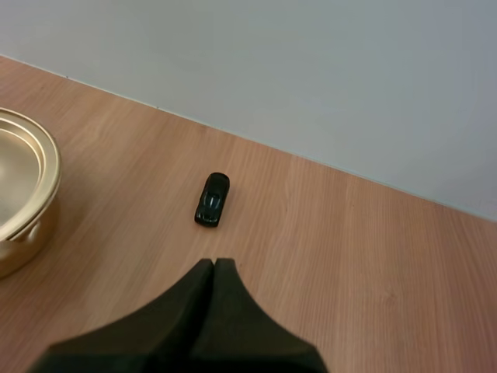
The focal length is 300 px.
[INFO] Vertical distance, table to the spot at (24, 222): 7.2 centimetres.
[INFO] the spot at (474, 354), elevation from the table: 0.0 centimetres.
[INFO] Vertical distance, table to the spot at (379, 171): 1.6 centimetres.
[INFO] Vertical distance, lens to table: 29.3 centimetres.
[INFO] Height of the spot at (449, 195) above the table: 1.7 centimetres.
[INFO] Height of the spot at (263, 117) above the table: 4.0 centimetres.
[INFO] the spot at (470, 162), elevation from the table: 7.7 centimetres.
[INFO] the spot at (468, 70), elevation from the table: 17.4 centimetres.
